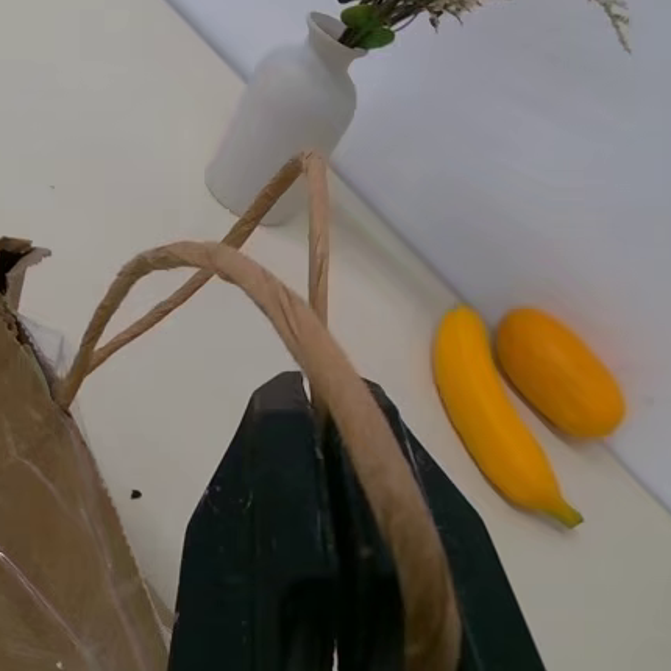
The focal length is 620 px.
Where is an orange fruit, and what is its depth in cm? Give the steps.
Position in the image: (557, 367)
Opposite edges: (501, 317), (613, 430)
Span in the image = √((613 − 501)² + (430 − 317)²) = 159 px
Actual span ≈ 11.7 cm
Depth = focal length × actual span ÷ span in the image = 620 × 11.7 ÷ 159 = 45.6 cm
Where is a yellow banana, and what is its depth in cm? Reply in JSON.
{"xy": [490, 412], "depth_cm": 40.6}
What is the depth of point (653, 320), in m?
0.452
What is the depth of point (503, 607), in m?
0.061
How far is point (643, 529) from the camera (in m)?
0.448
